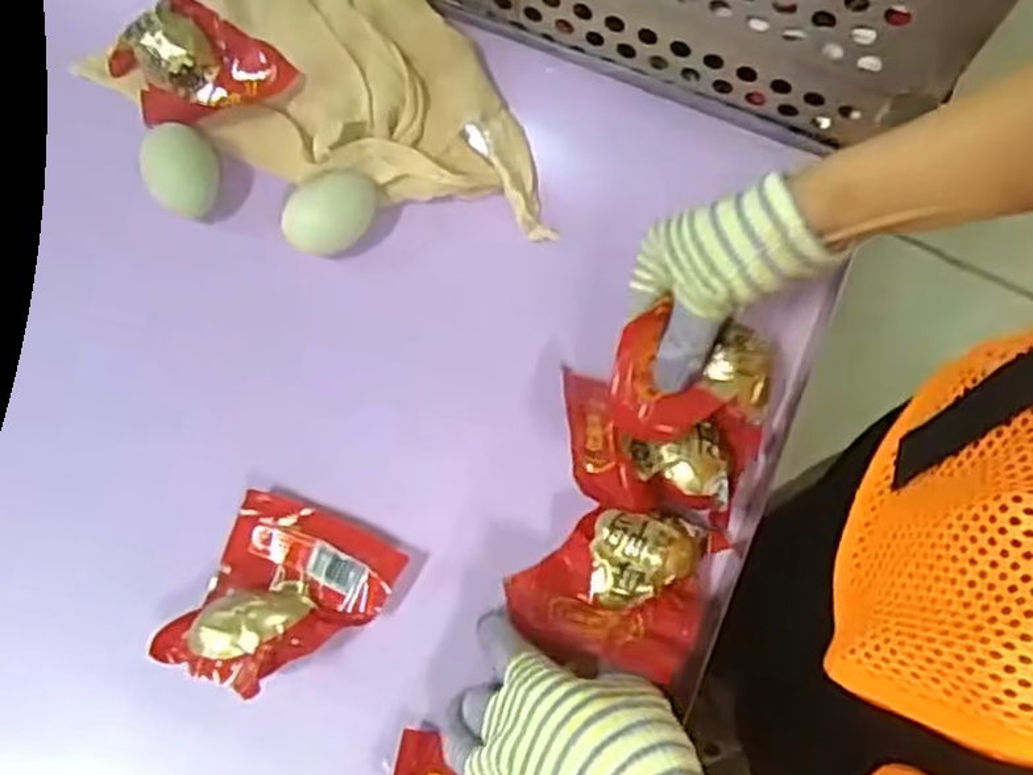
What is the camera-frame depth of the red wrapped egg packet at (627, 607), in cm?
47.2
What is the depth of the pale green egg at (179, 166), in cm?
55.6
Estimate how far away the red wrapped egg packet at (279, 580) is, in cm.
47.9
